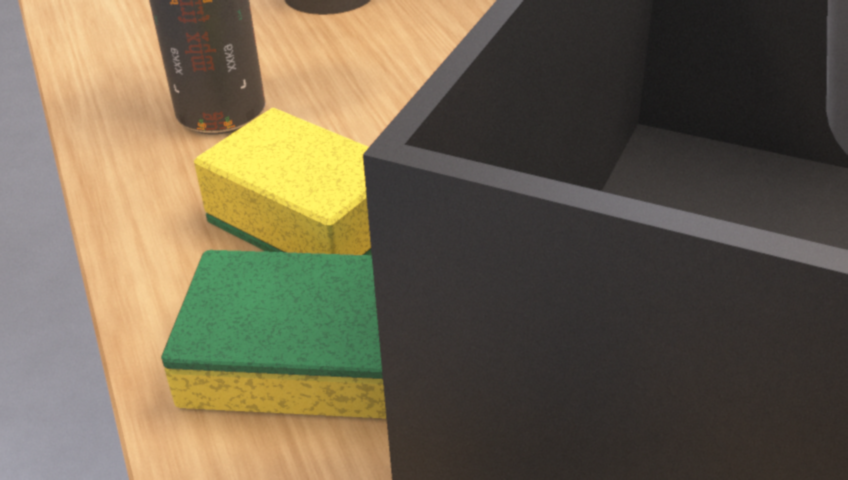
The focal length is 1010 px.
the sponge at 287,187-to-point 244,46 depth gap = 0.083 m
which nearer point 202,262 or point 459,307 = Point 459,307
point 244,46 to the sponge at 287,187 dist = 0.122 m
distance camera to point 47,231 = 1.699 m
real distance point 459,307 to point 837,151 = 0.324 m
farther one between point 435,84 and point 837,151 = Point 837,151
distance point 435,84 to point 47,231 = 1.544 m
range point 673,369 to point 202,262 = 0.248 m
